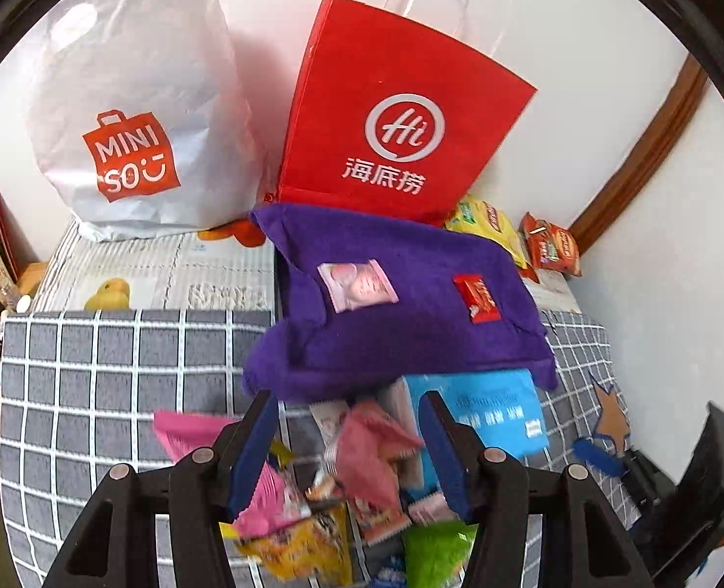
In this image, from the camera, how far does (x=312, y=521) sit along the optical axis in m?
0.155

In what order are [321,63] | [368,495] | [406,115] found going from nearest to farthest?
1. [368,495]
2. [321,63]
3. [406,115]

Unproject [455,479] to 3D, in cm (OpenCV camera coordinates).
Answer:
(2.7, 5.0, 6.9)

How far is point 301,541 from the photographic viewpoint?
135 mm

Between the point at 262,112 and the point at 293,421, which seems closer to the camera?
the point at 293,421

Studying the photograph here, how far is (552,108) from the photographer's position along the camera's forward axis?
0.350m

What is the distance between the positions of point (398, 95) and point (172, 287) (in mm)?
284

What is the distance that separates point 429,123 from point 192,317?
294 millimetres

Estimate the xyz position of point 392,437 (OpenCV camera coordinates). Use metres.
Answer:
(0.021, 0.093, 0.179)

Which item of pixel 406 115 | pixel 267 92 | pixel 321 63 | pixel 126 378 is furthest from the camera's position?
pixel 267 92

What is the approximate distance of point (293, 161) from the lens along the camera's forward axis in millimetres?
291

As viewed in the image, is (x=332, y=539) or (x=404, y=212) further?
(x=404, y=212)

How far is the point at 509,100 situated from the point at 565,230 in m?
0.464

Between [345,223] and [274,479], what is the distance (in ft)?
0.924

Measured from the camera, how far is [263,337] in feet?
0.706

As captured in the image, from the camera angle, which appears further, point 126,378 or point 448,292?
point 448,292

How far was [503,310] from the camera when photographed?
0.381 m

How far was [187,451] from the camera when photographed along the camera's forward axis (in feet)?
0.430

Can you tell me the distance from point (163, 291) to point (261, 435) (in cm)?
22.7

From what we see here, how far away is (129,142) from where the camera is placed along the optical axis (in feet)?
0.580

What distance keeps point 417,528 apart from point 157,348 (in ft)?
0.844

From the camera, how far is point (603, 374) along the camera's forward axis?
412 mm

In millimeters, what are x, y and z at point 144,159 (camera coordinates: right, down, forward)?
(-191, -127, 198)
